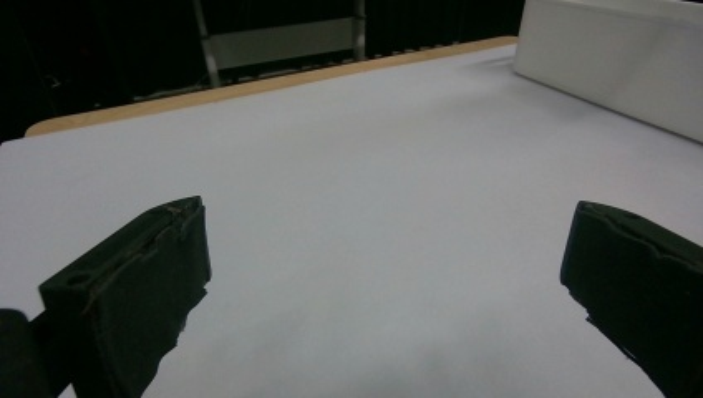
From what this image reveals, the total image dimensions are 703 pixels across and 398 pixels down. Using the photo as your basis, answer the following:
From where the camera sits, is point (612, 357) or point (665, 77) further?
point (665, 77)

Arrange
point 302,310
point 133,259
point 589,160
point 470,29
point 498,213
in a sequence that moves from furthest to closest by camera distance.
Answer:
point 470,29, point 589,160, point 498,213, point 302,310, point 133,259

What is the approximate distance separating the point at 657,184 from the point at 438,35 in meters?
2.39

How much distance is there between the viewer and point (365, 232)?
24.0 cm

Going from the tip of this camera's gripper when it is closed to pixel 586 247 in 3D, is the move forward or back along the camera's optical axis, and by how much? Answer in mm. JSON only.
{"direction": "back", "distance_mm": 30}

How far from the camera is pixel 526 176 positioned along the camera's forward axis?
29.2cm

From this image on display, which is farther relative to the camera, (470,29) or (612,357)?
(470,29)

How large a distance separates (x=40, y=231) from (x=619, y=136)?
1.590 ft

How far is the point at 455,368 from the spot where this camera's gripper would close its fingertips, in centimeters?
9.8

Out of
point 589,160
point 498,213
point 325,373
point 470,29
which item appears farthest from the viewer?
point 470,29

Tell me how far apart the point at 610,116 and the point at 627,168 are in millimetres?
104

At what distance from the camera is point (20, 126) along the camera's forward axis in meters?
1.16

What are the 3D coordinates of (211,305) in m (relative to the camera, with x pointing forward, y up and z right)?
(0.194, -0.058, -0.076)

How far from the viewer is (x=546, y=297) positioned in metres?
0.20

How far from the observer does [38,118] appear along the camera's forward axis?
3.873 feet

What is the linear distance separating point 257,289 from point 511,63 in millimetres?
486

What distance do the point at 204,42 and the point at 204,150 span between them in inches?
56.47

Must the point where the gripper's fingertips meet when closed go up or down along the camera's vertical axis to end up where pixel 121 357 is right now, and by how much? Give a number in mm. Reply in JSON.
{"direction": "down", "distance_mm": 19}

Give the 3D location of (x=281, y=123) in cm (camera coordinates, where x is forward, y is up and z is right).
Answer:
(36.7, 7.7, -7.2)

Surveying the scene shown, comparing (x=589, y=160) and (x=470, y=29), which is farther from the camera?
(x=470, y=29)

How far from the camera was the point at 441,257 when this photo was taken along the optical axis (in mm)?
222

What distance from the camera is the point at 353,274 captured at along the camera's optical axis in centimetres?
21.2

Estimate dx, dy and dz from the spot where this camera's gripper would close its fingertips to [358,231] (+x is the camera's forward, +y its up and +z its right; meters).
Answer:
(0.127, -0.014, -0.005)

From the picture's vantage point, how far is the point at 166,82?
73.08 inches

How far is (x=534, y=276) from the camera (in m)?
0.21

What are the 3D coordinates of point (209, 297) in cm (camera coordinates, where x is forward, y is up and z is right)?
(19.8, -5.4, -7.8)

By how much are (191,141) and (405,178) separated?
0.663ft
